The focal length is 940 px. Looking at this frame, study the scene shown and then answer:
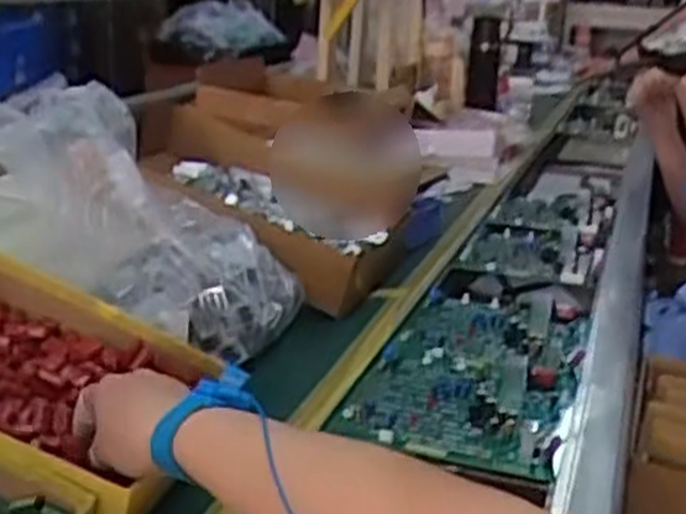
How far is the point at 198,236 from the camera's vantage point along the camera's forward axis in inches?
36.78

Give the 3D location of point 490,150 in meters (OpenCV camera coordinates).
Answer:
(0.311, -0.226, 1.982)

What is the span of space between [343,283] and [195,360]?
0.324 m

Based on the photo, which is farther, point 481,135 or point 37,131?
point 481,135

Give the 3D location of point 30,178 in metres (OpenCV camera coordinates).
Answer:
(-0.295, -0.074, 0.889)

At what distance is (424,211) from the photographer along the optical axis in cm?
138.2

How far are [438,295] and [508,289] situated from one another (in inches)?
11.88

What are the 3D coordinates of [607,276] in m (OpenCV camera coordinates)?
(0.351, 0.025, 1.243)

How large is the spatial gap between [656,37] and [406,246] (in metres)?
0.449

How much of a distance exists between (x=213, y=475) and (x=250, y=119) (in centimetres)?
122.0

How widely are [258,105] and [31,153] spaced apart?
81.5cm

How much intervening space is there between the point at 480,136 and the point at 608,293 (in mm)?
931

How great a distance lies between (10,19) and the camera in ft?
8.722

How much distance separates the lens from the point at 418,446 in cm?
77.5

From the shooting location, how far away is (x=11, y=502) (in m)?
0.577

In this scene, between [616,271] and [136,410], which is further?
[616,271]

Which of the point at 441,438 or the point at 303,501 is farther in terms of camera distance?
the point at 441,438

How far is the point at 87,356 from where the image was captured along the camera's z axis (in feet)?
2.375

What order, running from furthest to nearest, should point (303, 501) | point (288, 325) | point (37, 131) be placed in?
1. point (288, 325)
2. point (37, 131)
3. point (303, 501)

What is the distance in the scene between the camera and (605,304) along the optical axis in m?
1.131

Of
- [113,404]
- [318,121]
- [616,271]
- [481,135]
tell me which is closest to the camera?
[113,404]

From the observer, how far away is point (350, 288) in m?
1.062

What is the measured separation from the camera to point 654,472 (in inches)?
31.68
